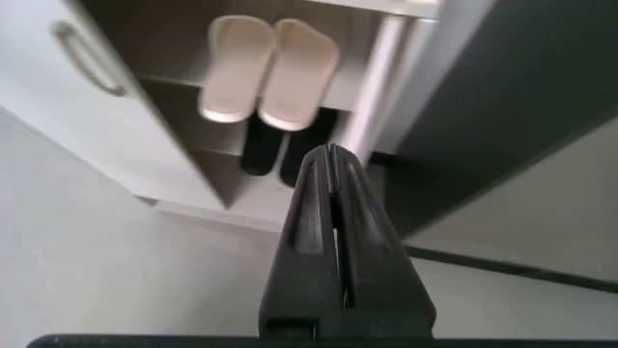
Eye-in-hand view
Seen from the camera, the spot at pixel (84,110) lies at a depth of 46.4 cm.
Seen from the camera, the spot at pixel (236,51) lies at a depth of 45.2 cm.
Seen from the camera, the spot at pixel (222,61) lies at a depth of 44.7 cm.
